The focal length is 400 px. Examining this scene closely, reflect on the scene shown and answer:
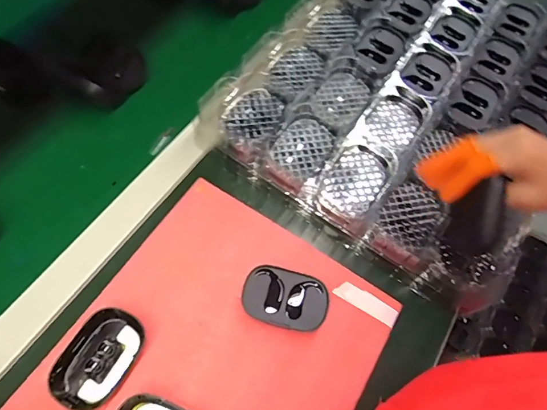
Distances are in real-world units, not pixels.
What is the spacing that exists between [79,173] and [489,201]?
455mm

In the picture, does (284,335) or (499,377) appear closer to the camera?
(499,377)

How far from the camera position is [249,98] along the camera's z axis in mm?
494

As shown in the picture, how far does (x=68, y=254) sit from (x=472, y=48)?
23.86 inches

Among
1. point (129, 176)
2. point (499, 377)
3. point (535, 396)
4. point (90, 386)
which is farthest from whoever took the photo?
point (129, 176)

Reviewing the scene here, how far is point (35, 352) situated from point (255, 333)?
208 mm

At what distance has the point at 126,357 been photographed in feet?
1.234

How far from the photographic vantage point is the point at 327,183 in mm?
459

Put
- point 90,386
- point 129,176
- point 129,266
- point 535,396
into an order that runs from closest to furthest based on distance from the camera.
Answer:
point 535,396 → point 90,386 → point 129,266 → point 129,176

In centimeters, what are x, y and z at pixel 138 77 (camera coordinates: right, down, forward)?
(-17.7, -16.7, 53.5)

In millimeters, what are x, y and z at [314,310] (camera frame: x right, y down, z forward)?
(42, 108, 407)

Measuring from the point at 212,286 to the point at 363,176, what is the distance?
212 millimetres

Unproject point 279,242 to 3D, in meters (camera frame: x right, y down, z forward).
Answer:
(0.007, 0.041, 0.442)

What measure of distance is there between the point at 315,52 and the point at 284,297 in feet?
1.094

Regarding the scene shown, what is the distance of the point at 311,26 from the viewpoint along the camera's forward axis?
0.564 meters

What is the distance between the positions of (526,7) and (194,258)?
640mm

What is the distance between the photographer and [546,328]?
38.4 centimetres

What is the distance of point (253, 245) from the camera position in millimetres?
440

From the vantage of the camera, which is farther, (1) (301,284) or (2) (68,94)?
(2) (68,94)

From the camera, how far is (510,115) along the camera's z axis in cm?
52.5

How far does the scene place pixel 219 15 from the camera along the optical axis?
2.122ft

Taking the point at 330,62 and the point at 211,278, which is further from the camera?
the point at 330,62

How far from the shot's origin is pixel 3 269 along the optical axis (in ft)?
1.414
